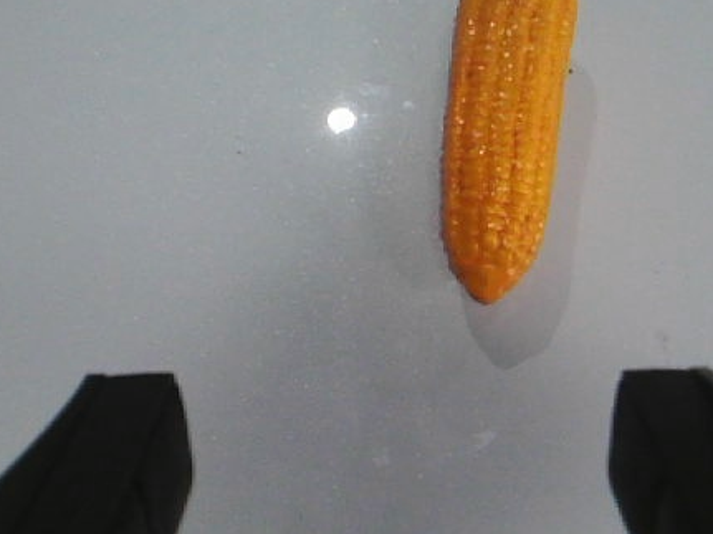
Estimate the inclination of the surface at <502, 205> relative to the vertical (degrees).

about 73 deg

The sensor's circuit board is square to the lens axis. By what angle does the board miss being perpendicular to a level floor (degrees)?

about 68 deg

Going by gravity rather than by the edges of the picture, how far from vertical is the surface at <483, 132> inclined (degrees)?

about 81 deg

